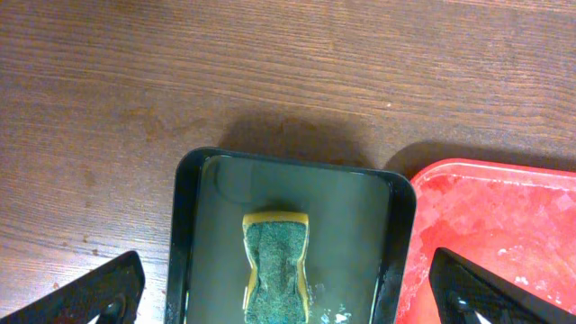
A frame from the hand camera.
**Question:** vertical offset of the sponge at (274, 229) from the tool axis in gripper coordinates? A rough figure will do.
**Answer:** 3 inches down

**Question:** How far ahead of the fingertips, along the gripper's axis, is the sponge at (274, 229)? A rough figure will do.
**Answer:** 5 inches

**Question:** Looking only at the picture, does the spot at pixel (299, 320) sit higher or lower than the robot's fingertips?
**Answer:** lower

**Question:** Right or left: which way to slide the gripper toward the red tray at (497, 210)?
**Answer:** right

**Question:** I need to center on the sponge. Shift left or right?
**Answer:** left

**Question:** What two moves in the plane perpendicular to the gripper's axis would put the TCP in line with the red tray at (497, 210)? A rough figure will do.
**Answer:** 7 inches to the right / 3 inches down

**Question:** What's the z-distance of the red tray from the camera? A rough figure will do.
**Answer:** 10 inches

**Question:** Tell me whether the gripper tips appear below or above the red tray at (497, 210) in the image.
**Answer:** below

